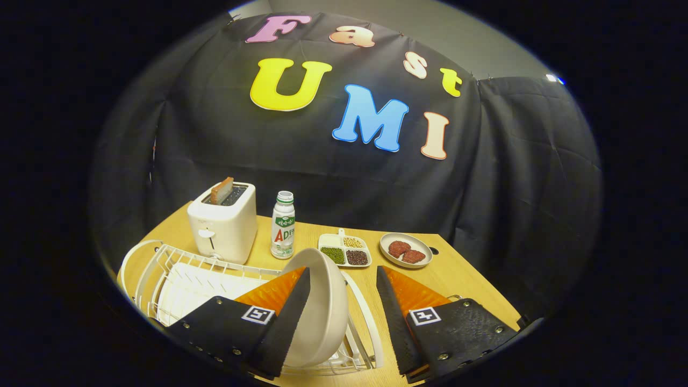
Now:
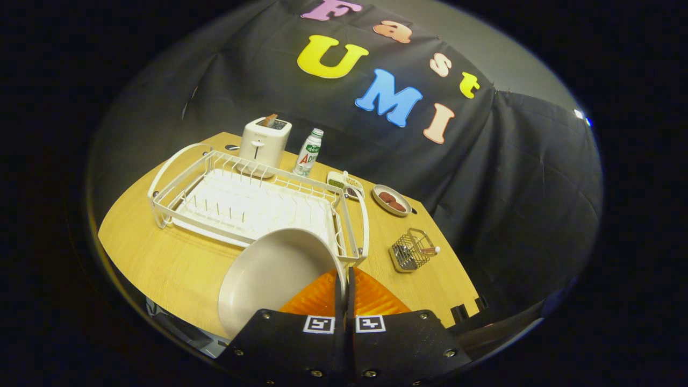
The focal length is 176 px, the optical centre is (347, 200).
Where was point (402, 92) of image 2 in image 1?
[384, 108]
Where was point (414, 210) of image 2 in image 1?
[434, 251]
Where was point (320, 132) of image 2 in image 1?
[288, 196]
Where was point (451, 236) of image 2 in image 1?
[479, 259]
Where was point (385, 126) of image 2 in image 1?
[376, 156]
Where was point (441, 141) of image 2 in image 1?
[443, 155]
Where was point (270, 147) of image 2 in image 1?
[224, 233]
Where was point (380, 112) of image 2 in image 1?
[366, 139]
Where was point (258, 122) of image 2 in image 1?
[204, 199]
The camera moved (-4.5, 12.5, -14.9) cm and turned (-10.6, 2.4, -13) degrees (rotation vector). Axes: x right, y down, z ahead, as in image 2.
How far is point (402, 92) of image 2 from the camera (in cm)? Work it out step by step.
Same point in image 1: (384, 108)
Lens distortion: too large to triangulate
Depth ≈ 70.5 cm
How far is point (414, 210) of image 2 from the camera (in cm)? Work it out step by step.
Same point in image 1: (434, 251)
Lens distortion: too large to triangulate
Depth ≈ 80.6 cm
